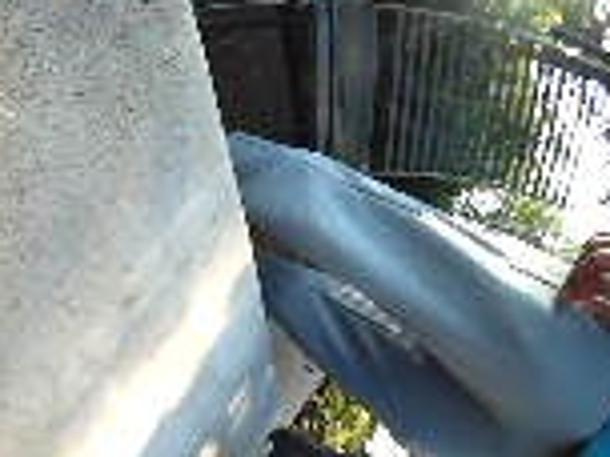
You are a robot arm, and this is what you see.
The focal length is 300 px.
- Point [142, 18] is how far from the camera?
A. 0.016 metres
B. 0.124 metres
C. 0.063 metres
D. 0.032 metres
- B
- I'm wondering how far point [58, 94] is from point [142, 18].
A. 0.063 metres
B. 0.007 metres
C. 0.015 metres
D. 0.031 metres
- A
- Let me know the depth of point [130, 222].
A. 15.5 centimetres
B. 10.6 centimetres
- A
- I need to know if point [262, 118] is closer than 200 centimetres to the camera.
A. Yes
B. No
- A
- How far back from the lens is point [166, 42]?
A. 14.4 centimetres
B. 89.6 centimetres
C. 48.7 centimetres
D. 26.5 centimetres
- A
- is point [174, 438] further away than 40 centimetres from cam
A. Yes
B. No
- B
